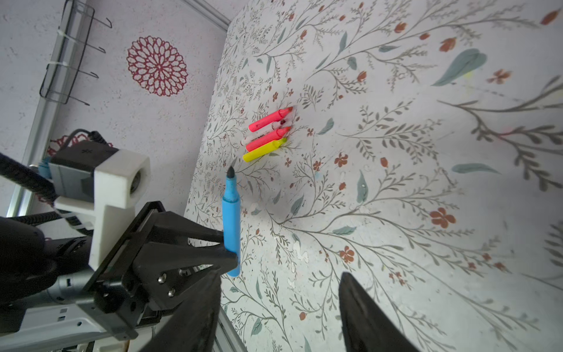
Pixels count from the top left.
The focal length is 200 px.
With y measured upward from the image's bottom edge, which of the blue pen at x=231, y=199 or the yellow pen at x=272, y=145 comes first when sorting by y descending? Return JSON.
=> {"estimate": "the yellow pen"}
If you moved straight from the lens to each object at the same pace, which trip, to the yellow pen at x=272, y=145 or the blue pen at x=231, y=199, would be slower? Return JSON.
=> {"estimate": "the yellow pen"}
